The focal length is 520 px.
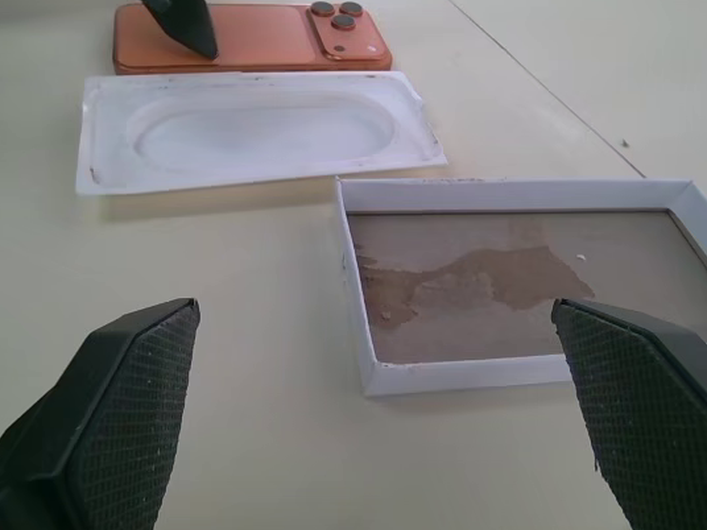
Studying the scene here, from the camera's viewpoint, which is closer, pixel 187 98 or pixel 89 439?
pixel 89 439

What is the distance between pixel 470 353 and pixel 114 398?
15.5cm

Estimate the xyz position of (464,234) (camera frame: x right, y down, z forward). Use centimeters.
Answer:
(5.1, -1.4, 24.1)

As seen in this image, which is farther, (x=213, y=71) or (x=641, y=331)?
(x=213, y=71)

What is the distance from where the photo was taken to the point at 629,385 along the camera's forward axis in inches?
3.04

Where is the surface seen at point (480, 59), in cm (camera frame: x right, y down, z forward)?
(8.4, -13.5, 35.0)

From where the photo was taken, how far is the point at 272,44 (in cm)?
31.6

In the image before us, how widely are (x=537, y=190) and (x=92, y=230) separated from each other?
0.662 ft

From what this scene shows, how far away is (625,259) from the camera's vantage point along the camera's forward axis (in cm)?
24.5

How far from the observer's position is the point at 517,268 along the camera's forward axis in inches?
9.12

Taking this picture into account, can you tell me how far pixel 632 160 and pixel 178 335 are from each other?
28.9cm

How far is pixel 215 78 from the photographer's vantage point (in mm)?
292

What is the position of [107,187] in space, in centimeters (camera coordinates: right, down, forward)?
(-10.9, -3.4, 22.6)

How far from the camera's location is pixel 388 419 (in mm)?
175

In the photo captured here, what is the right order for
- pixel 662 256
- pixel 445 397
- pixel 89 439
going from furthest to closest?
1. pixel 662 256
2. pixel 445 397
3. pixel 89 439

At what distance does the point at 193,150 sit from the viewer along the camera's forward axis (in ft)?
0.825

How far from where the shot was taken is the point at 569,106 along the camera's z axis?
0.326 m

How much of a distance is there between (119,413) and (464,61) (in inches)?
13.25

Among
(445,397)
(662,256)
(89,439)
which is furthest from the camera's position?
(662,256)

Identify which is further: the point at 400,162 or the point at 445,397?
the point at 400,162

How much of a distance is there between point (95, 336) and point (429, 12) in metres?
0.382

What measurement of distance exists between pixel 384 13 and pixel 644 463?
1.207 ft

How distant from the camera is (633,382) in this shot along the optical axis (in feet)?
0.251
